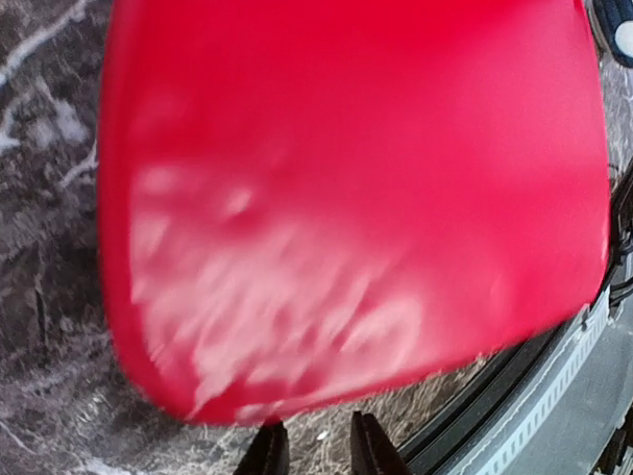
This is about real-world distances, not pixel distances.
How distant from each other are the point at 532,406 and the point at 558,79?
240mm

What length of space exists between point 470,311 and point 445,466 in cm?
16.7

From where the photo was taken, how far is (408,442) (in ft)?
0.541

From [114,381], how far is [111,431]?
0.069ft

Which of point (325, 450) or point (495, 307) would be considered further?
point (325, 450)

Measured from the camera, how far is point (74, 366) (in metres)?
0.094

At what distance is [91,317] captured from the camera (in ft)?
0.317

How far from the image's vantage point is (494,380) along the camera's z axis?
0.196 meters

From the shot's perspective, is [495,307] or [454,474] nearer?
[495,307]

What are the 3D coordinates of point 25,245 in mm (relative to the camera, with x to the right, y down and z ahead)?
(-90, 2, 85)

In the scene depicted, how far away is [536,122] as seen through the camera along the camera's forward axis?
0.093m

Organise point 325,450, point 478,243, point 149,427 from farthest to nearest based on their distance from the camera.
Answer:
point 325,450 > point 149,427 > point 478,243

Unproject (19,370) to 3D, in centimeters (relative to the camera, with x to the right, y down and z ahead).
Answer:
(-9.9, 4.4, 8.4)

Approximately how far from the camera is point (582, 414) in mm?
299

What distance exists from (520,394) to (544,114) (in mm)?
206

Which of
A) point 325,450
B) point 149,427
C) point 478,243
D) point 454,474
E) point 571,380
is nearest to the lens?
point 478,243

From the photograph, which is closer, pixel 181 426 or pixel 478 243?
pixel 478 243

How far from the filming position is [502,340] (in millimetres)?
88

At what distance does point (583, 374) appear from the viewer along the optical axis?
277 millimetres

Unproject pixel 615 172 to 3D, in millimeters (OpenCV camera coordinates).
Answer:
(322, -71, 287)

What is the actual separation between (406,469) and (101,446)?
106 millimetres

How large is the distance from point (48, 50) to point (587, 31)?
22.4 centimetres

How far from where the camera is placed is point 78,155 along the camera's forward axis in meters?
0.092
